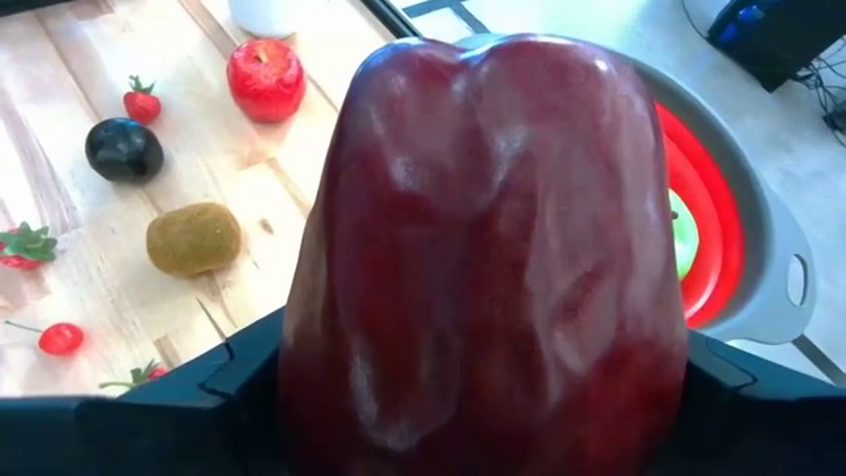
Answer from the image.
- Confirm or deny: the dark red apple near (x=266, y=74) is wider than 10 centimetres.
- No.
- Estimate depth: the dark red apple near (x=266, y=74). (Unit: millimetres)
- The depth is 414 millimetres.
